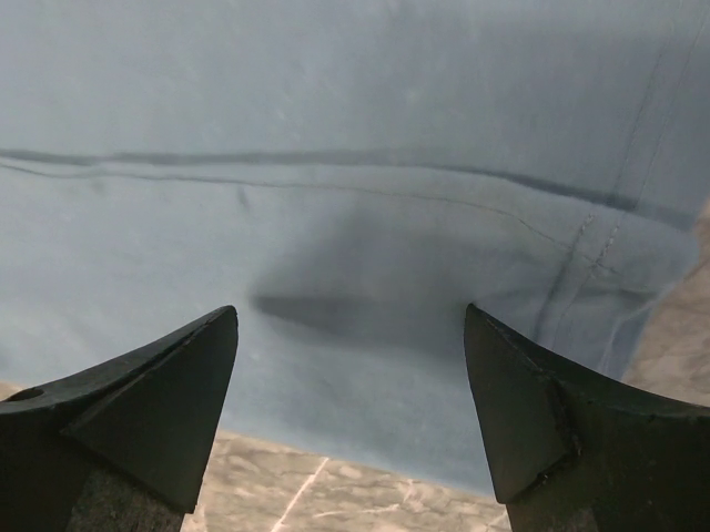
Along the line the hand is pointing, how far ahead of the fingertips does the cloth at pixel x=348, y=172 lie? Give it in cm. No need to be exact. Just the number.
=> 4
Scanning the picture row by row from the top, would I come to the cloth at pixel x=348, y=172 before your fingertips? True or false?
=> true
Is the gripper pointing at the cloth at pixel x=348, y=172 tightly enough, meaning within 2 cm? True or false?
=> false
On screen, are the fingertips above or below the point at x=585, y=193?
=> below
